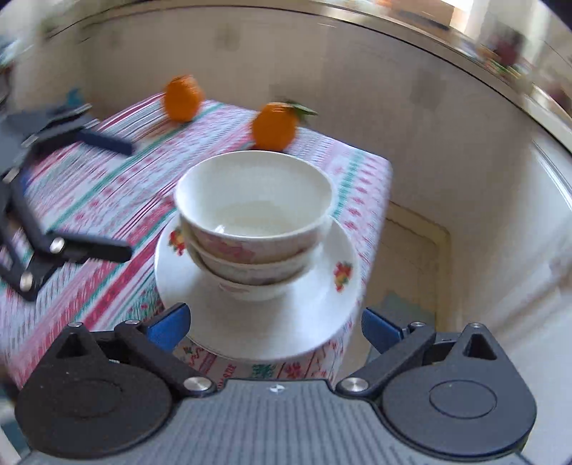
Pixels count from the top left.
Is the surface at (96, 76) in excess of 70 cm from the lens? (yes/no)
Yes.
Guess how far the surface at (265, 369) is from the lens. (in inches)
8.3 in, roughly.
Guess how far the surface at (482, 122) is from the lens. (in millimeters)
Roughly 698 mm.
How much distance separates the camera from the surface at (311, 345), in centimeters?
Somewhere near 19.5 cm.
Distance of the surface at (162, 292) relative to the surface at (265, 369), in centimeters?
About 11.0 cm apart.
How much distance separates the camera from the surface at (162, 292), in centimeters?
It's 21.0 cm away.
